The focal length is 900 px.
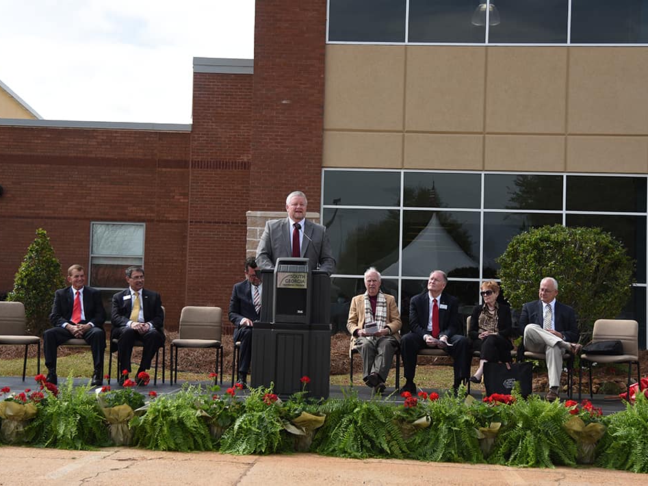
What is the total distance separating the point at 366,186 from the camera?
51.9 ft

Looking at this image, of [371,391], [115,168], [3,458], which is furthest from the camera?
[115,168]

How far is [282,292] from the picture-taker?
7.95 meters

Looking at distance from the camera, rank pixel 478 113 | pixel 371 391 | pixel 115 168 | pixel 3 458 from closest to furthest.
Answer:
1. pixel 3 458
2. pixel 371 391
3. pixel 478 113
4. pixel 115 168

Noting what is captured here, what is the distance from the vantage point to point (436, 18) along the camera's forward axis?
1570cm

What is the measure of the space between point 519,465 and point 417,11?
10684 millimetres

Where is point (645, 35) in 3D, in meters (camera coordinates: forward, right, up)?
(15.34, 5.49, 3.53)

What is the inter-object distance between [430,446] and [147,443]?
2173 mm

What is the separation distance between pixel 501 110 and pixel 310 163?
341 centimetres

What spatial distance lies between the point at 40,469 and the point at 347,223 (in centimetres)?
1023

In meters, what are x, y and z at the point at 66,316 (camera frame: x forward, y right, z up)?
(10.92, -3.10, -0.89)

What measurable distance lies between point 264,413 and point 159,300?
4385 mm

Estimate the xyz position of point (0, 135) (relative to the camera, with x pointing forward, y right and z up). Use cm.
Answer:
(1845, -658, 219)

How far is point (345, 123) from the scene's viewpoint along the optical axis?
15723 mm

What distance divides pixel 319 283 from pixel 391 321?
105 inches

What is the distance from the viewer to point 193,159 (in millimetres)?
17645

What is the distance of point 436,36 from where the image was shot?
15.6 m

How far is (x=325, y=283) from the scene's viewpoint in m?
8.04

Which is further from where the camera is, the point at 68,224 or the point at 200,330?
the point at 68,224

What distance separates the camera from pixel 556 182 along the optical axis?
15588 millimetres

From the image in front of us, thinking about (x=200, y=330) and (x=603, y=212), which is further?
(x=603, y=212)

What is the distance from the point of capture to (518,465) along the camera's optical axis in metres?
6.68
